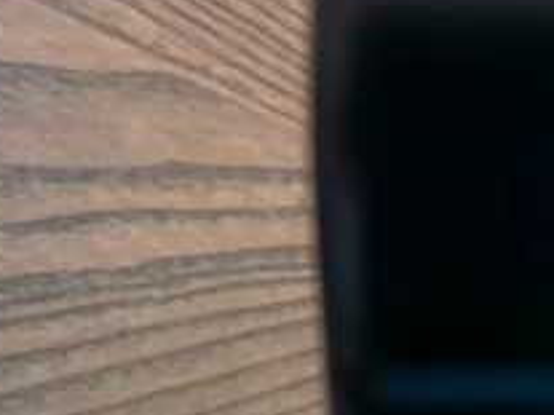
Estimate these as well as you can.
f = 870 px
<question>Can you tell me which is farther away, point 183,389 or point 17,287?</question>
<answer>Point 183,389 is further.</answer>
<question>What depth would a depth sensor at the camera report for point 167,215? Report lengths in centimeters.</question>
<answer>It's 20.2 centimetres away.</answer>
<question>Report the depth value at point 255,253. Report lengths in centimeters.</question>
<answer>Its depth is about 23.3 centimetres.</answer>
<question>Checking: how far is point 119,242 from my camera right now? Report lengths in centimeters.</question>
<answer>18.9 centimetres from the camera.</answer>
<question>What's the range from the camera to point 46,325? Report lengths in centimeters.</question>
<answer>It's 17.3 centimetres away.</answer>
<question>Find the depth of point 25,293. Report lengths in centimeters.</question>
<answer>Somewhere near 16.9 centimetres.</answer>
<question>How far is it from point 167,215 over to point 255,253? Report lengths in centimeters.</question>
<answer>Just about 3.7 centimetres.</answer>
